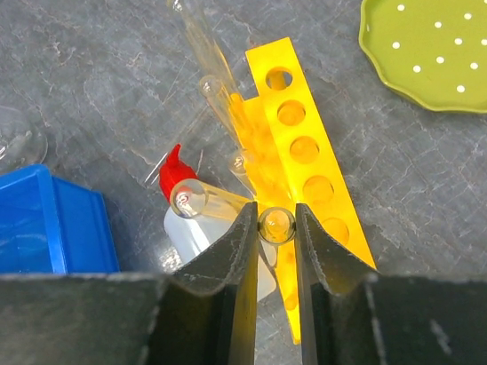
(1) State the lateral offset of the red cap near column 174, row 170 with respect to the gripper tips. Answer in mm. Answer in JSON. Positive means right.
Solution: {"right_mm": -94}
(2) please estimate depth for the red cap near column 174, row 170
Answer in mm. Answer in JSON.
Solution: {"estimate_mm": 312}
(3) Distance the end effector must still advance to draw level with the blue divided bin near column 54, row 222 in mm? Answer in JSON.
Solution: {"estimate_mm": 58}
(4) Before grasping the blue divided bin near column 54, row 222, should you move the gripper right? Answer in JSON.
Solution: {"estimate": false}
